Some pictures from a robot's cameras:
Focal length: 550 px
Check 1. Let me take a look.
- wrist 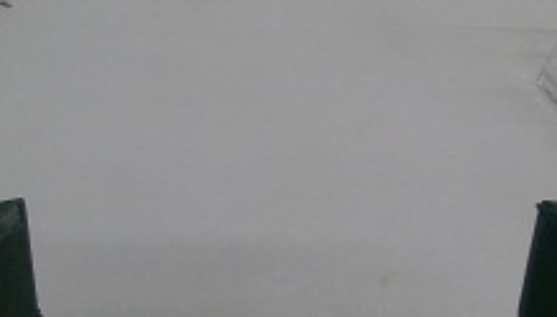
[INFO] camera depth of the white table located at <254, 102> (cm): 24.2
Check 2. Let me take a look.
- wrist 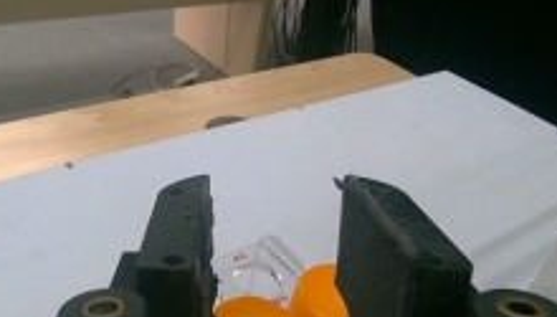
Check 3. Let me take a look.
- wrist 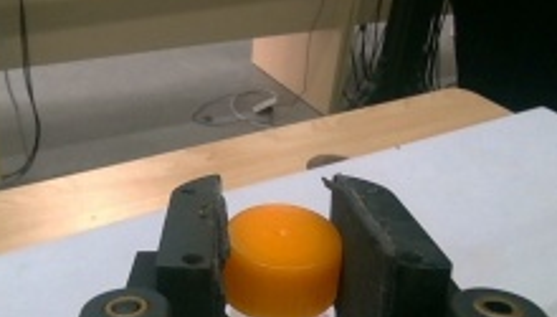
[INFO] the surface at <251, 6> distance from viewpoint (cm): 167.5
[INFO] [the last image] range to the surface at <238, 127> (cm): 195.6
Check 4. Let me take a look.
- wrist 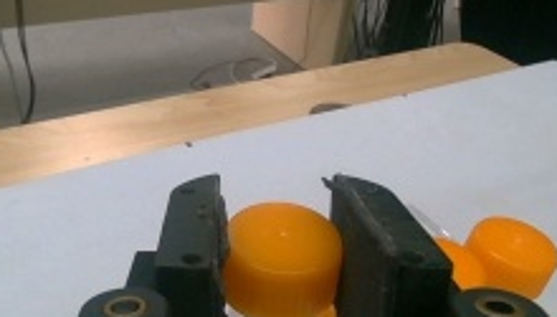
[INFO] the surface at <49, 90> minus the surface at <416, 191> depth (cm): 145.8
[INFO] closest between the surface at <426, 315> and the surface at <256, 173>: surface at <426, 315>
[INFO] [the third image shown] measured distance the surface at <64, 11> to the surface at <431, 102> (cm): 109.1
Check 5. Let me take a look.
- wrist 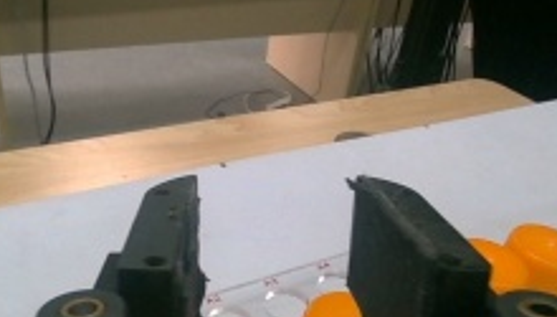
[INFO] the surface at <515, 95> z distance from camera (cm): 64.4
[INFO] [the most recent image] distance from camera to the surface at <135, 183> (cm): 36.8
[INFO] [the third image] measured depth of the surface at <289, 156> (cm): 50.4
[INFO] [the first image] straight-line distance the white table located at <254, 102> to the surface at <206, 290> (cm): 10.1
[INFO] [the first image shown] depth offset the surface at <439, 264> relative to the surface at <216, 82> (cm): -6.1
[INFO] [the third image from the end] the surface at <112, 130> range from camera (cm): 186.0
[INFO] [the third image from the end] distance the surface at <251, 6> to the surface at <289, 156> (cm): 125.6
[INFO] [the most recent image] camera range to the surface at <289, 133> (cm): 50.2
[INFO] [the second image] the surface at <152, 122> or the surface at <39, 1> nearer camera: surface at <152, 122>
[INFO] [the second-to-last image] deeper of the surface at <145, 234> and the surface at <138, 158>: surface at <138, 158>
